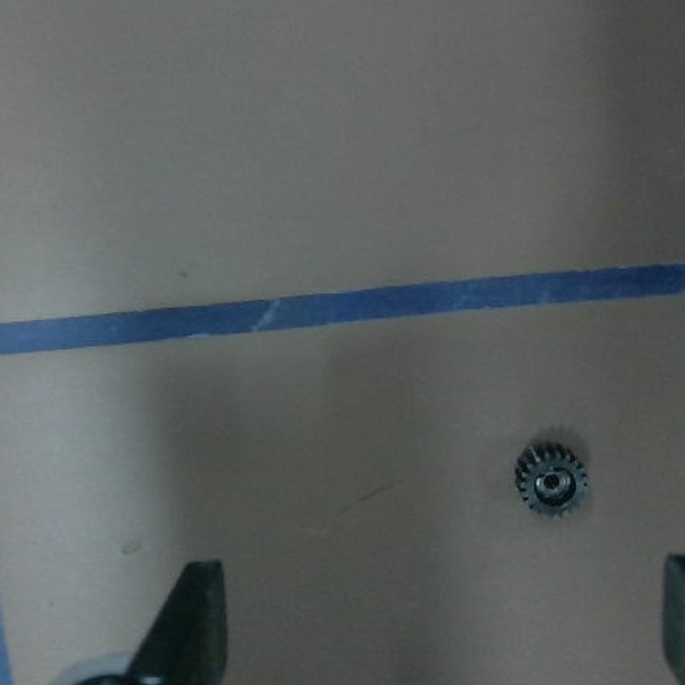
Question: Relative to where the hand is now, is the bearing gear left or right?
Answer: right

